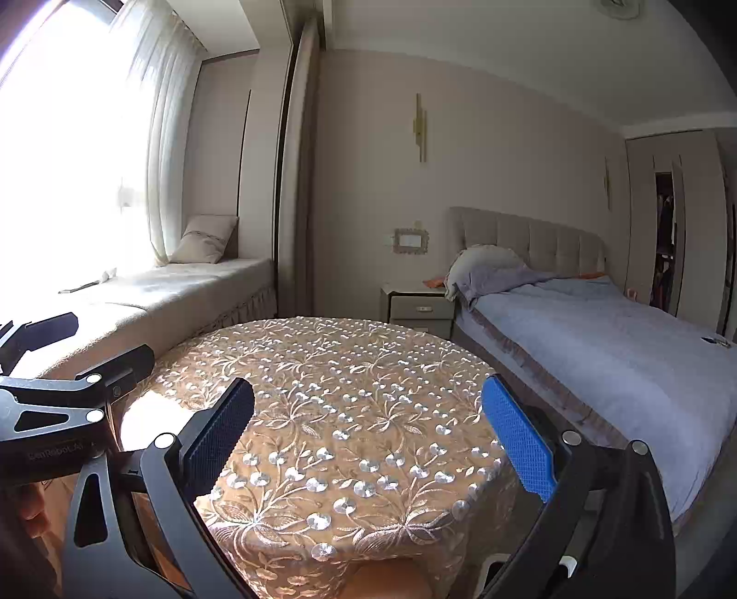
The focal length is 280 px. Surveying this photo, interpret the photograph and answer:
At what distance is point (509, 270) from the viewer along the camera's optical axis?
175.3cm

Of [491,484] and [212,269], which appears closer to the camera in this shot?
[491,484]

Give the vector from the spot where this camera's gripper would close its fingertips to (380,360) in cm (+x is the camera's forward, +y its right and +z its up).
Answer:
(49.9, 2.7, -9.1)

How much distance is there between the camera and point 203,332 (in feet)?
2.53

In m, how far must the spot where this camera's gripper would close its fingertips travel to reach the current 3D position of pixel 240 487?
0.26

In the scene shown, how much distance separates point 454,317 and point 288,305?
1090 mm

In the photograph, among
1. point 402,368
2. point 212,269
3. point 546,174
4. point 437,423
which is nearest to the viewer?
point 437,423

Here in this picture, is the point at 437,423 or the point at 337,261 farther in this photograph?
the point at 337,261

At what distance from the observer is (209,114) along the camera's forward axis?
1.44 metres

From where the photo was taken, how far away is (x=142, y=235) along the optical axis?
47.75 inches

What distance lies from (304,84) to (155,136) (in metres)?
0.98

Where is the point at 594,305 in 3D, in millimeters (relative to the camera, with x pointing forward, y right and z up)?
(1394, 1459, -16)

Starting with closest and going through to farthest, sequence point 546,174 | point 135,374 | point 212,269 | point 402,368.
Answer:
point 135,374 < point 402,368 < point 212,269 < point 546,174

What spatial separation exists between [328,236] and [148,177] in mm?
1349

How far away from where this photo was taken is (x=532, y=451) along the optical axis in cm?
6.9

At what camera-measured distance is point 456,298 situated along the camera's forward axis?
184.5cm

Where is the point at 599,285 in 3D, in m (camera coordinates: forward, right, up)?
(1.918, 2.081, 0.156)

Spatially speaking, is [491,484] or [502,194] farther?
[502,194]

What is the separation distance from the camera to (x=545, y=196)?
6.890 ft

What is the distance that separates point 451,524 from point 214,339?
2.248ft

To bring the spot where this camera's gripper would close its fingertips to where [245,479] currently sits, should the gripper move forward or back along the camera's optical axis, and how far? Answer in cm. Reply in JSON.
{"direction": "forward", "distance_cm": 13.5}

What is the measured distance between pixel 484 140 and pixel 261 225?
74.43 inches

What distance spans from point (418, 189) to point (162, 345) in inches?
78.11

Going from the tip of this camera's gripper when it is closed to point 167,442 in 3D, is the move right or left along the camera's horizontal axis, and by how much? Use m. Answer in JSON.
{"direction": "left", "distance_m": 0.060}

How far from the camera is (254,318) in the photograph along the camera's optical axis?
4.223 ft

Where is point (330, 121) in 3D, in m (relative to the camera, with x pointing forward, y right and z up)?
(1.853, -0.281, 1.393)

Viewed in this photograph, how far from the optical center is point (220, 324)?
90.4 cm
